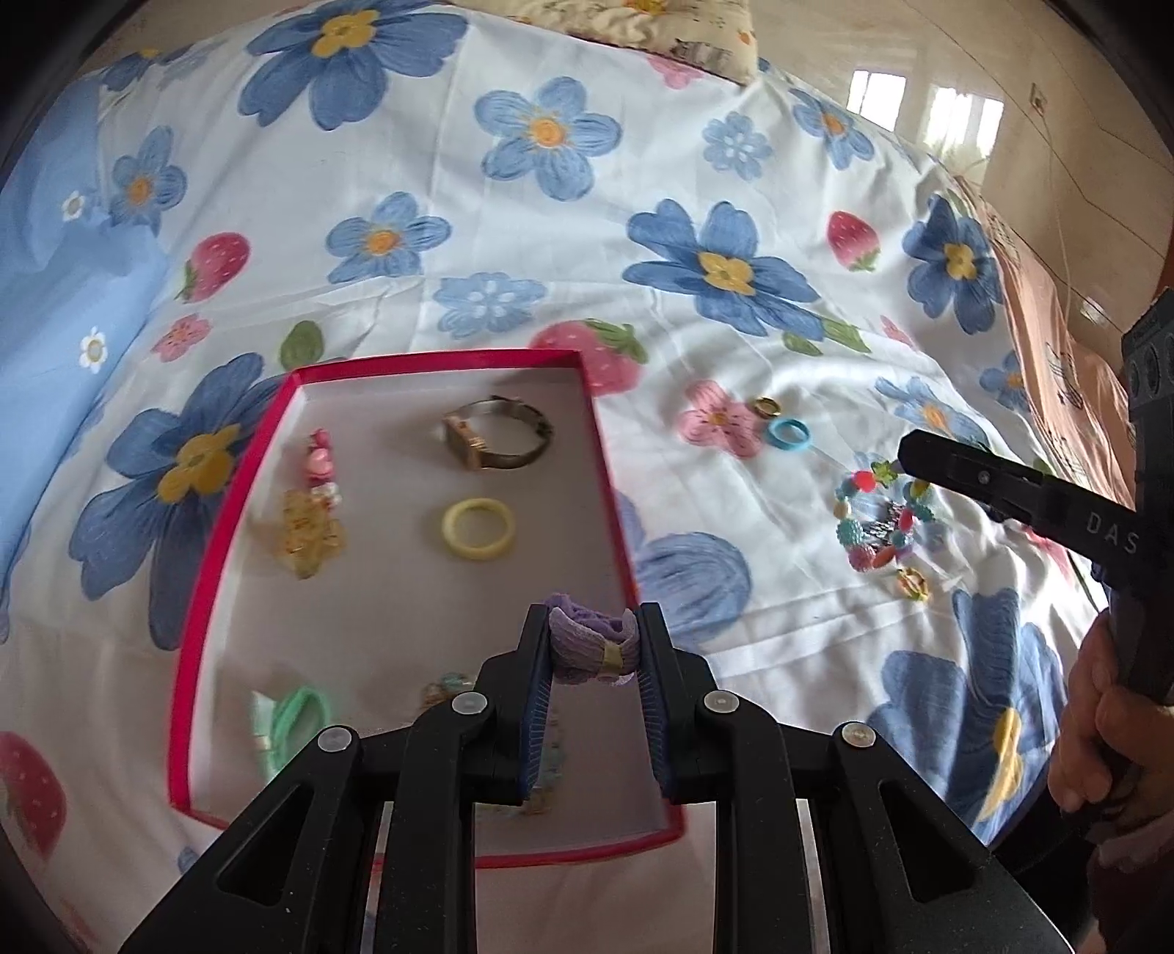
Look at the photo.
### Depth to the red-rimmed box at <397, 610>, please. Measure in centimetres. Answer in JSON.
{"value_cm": 19.7}

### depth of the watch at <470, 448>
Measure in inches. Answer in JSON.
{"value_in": 9.6}

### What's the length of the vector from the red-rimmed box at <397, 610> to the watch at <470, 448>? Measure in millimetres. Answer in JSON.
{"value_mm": 98}

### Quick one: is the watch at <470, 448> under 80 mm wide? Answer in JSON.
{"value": true}

